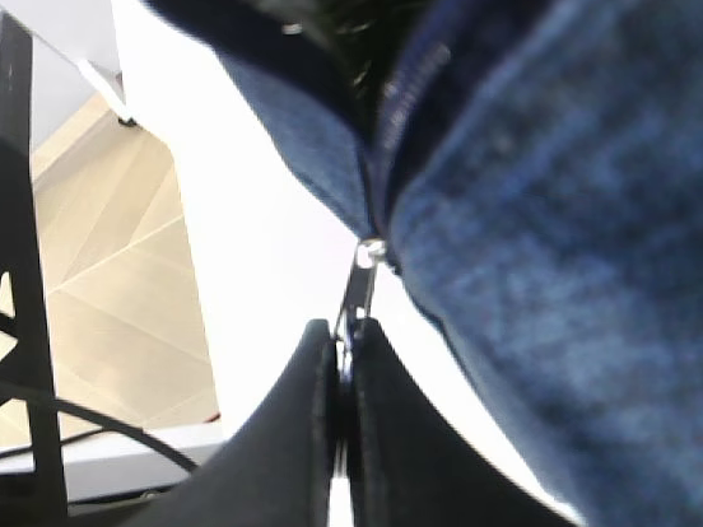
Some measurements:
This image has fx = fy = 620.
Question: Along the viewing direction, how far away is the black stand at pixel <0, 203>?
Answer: About 0.37 m.

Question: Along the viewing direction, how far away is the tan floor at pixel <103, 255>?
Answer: About 1.53 m.

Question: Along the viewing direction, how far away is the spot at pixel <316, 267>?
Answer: About 0.25 m.

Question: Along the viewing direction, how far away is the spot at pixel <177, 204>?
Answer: About 1.46 m.

